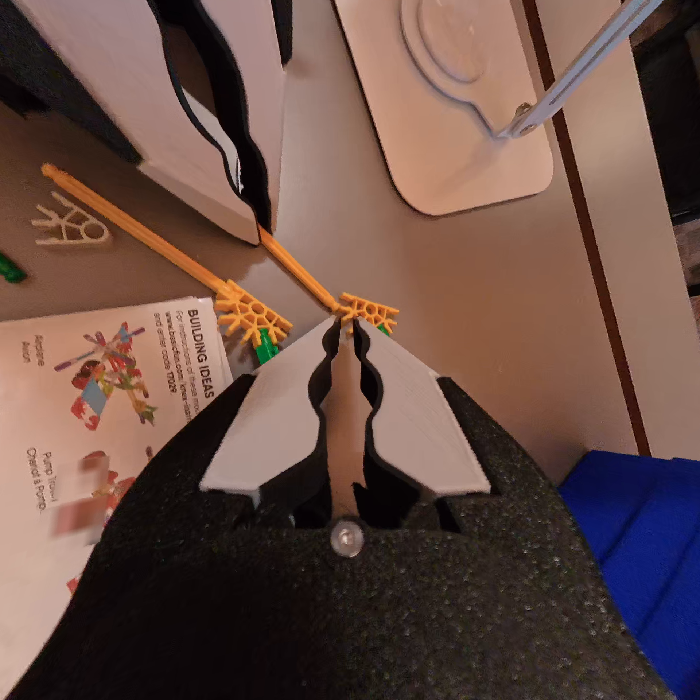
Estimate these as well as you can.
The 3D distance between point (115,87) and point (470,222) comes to 20 centimeters.
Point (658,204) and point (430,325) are 35 centimeters apart.
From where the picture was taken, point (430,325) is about 19 centimeters away.
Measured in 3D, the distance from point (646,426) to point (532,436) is 17 centimeters.
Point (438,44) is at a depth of 20 centimeters.
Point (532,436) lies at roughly 23 centimeters from the camera.
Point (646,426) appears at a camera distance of 29 centimeters.
